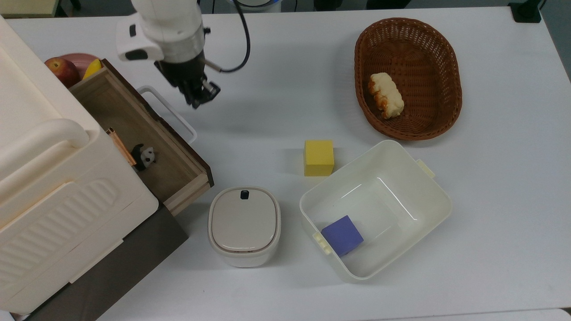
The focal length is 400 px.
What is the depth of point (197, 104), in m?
0.759
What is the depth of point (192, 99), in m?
0.737
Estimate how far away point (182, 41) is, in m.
0.557
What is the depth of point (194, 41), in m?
0.576
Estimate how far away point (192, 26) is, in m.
0.553
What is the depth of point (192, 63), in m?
0.620
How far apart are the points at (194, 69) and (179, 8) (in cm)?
13.8
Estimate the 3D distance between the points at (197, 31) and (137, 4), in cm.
9.1
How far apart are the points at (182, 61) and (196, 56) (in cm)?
2.6
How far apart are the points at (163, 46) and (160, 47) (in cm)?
0.6
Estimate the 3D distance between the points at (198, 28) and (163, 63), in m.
0.093
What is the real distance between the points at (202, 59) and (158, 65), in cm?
11.1
